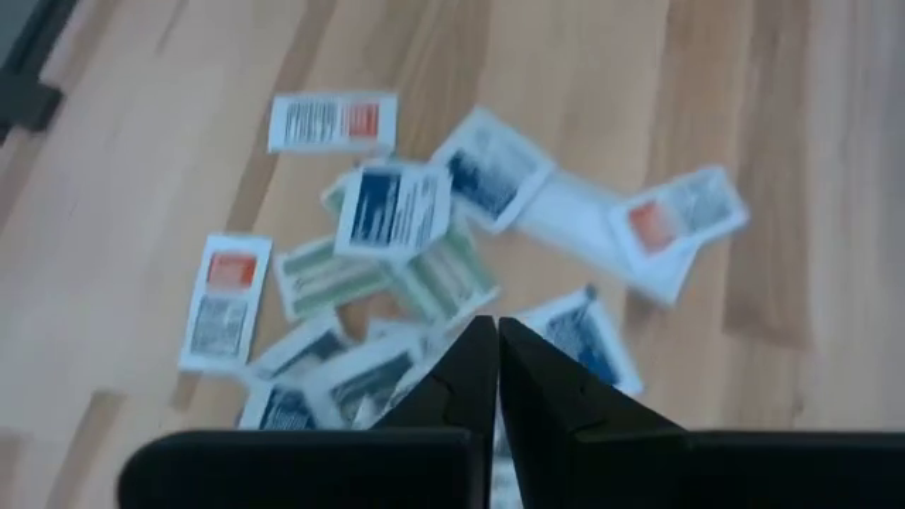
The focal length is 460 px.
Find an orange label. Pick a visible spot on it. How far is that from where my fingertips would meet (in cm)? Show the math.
Where the fingertips would meet: pixel (498, 334), depth ~ 10.9 cm
Orange label: pixel (231, 273), depth ~ 21.2 cm
Forward = object depth - fingertip depth = 21.2 - 10.9 = 10.3 cm
Right of the fingertips ~ -11.4 cm
Down from the fingertips ~ -1.0 cm
Straight-line distance = sqrt(forward**2 + right**2 + down**2) = sqrt(10.3**2 + (-11.4)**2 + (-1.0)**2) = 15.4 cm
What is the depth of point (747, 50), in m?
0.238
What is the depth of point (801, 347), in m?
0.200
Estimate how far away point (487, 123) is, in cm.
22.9
